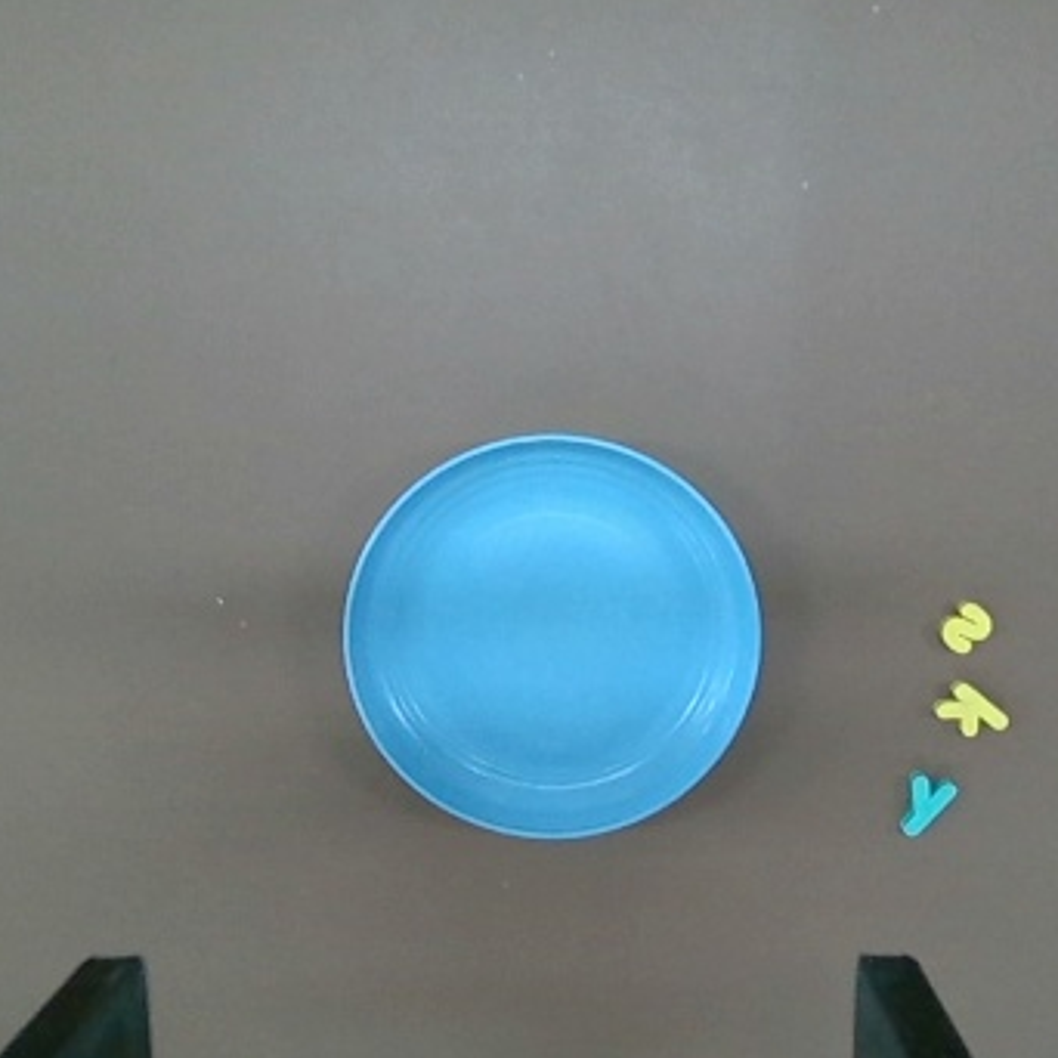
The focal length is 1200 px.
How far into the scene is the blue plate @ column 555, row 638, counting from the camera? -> 58.9 cm
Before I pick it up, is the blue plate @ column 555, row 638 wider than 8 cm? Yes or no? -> yes
